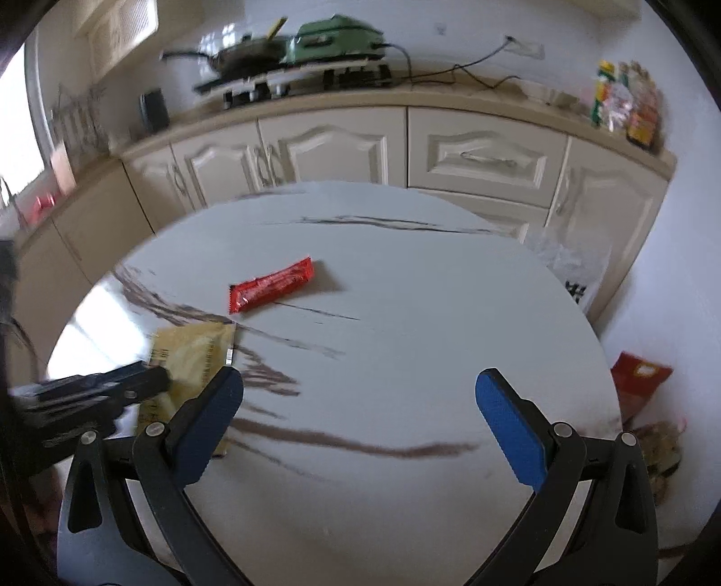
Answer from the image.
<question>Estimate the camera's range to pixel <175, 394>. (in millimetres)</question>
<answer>160 millimetres</answer>
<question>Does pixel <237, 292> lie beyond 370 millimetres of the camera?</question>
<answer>no</answer>
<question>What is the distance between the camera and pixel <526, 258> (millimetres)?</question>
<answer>232 millimetres</answer>
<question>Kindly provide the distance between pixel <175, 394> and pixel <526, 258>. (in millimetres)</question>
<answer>320 millimetres</answer>
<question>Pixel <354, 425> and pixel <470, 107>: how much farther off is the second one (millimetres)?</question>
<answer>348 millimetres</answer>
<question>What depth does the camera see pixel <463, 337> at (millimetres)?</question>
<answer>181 millimetres</answer>
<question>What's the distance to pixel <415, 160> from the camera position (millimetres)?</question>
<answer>636 millimetres</answer>
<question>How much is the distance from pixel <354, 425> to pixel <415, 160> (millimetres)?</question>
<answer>649 millimetres</answer>
